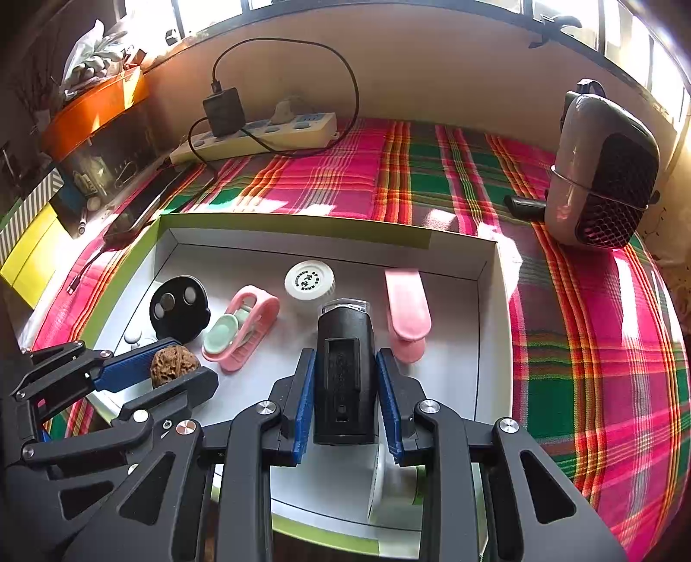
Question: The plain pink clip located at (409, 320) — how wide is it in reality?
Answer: ~19 mm

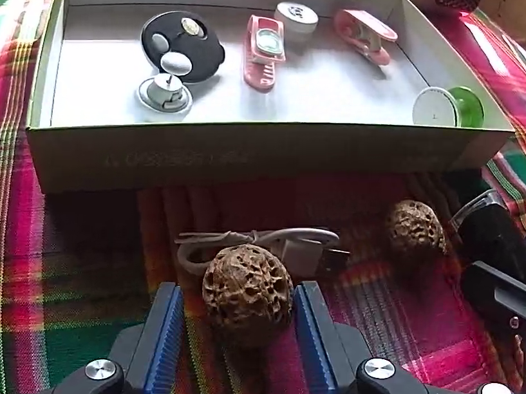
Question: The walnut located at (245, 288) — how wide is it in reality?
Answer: ~26 mm

